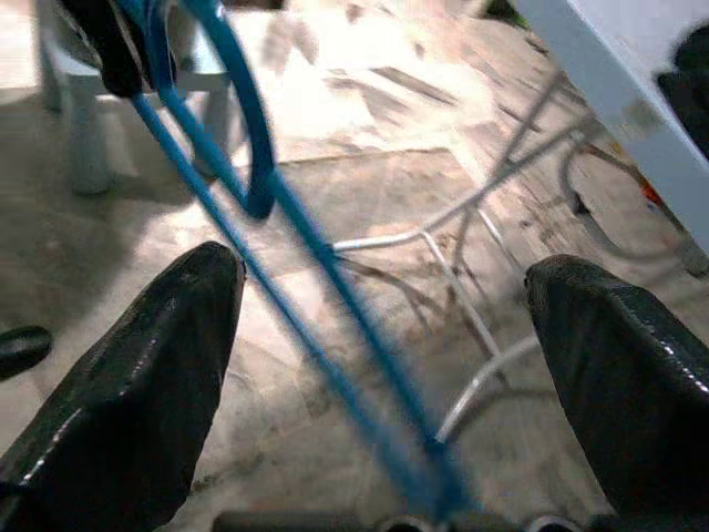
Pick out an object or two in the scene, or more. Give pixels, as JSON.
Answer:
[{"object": "blue bar", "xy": [314, 237]}]

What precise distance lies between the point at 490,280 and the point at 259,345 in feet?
2.113

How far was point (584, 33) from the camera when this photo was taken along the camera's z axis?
1.294 ft

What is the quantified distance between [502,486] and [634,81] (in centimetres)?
81.2

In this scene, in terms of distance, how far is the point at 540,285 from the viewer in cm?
9.7

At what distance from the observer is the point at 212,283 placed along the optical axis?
8.2 cm

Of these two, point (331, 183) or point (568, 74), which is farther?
point (331, 183)

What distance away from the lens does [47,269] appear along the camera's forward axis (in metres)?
0.800

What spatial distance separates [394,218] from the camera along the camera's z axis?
1169 mm

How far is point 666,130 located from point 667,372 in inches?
15.45

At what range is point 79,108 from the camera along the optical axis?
0.751 m

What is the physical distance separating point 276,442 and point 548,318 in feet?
2.595

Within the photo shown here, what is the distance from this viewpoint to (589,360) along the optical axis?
0.253 feet

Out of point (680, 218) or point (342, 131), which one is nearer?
point (680, 218)

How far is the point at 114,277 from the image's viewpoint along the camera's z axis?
832 millimetres

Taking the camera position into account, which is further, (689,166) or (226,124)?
(226,124)

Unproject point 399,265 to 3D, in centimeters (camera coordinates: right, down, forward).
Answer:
(11.2, 1.0, 110.8)

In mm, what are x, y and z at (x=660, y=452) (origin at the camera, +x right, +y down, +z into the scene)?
(43, 27, 63)
